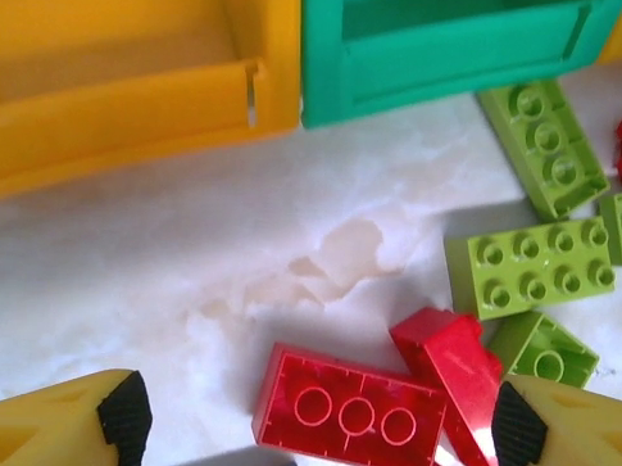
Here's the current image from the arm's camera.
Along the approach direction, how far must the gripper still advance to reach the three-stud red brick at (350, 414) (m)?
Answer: Approximately 0.059 m
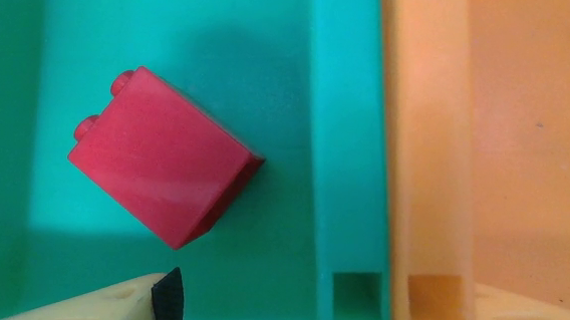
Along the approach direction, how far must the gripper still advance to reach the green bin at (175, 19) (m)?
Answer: Approximately 0.072 m
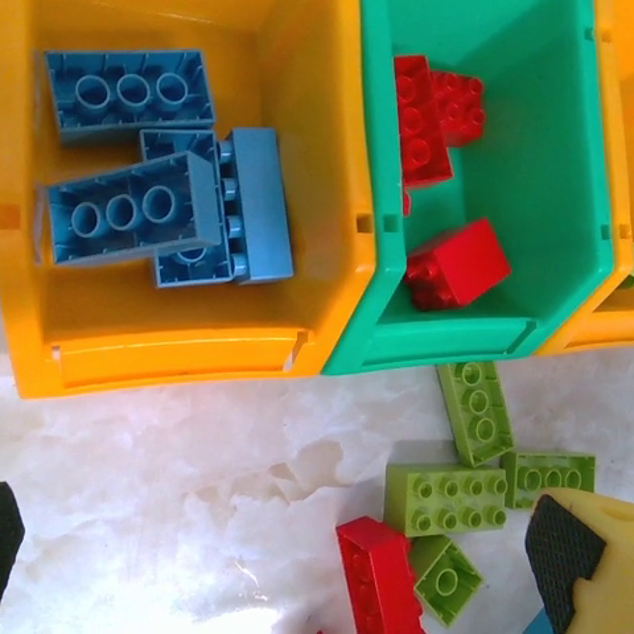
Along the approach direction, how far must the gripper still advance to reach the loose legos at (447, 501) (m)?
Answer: Approximately 0.128 m
